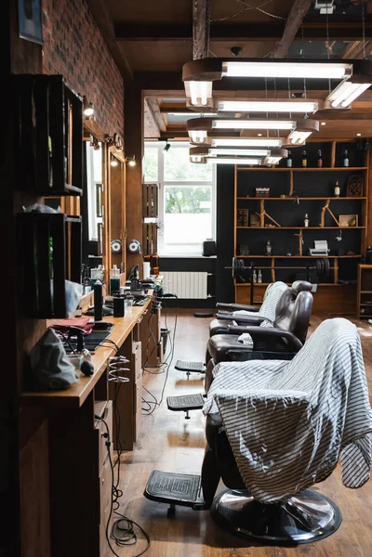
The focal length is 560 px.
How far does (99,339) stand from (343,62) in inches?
79.6

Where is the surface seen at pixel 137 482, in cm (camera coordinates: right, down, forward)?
(-28, 116, 317)

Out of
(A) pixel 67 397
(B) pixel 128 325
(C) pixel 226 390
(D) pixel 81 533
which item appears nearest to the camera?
(A) pixel 67 397

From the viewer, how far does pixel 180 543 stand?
2.54 meters

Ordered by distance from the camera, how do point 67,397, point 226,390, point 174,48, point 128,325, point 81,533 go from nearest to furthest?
1. point 67,397
2. point 81,533
3. point 226,390
4. point 128,325
5. point 174,48

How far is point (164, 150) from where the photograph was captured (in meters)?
10.3

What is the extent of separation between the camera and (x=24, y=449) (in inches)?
73.4

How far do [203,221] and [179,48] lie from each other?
5196 mm

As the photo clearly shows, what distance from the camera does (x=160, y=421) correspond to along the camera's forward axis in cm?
421

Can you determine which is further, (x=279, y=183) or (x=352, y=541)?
(x=279, y=183)

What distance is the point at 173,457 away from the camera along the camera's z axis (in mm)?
3529

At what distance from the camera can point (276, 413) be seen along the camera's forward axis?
2377mm

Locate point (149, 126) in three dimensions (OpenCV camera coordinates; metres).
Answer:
(-0.58, -2.40, 8.77)

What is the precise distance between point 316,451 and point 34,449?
45.3 inches

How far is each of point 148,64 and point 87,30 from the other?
1.85 meters

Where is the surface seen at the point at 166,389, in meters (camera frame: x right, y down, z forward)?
(-0.17, 1.01, 5.08)

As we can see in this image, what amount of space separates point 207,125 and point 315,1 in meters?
1.27

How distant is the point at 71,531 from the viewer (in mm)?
2215

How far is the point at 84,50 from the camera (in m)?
4.24

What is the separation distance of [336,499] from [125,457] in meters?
1.31

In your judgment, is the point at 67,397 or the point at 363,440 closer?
the point at 67,397

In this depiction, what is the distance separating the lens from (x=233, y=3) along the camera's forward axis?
4574mm
